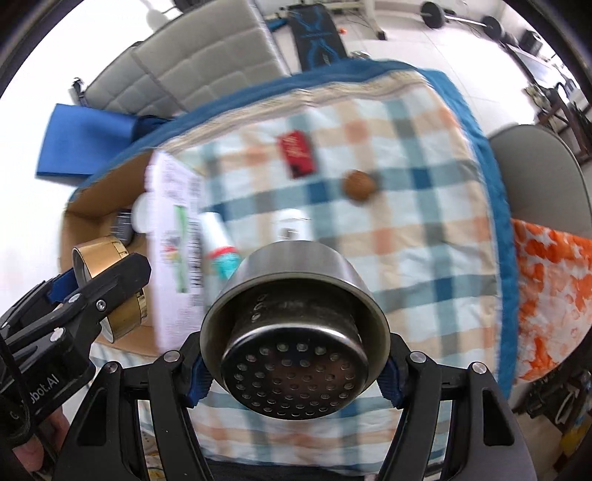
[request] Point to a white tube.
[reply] [218, 241]
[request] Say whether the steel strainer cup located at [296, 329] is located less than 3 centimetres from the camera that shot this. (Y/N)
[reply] N
